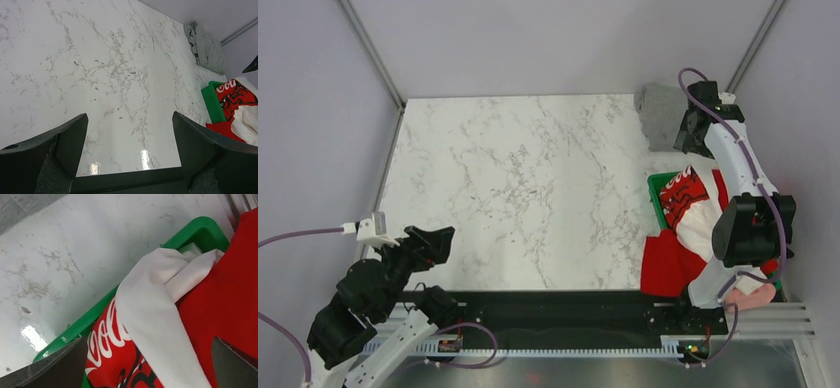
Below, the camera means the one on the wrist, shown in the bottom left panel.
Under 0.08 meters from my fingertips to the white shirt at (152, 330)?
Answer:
yep
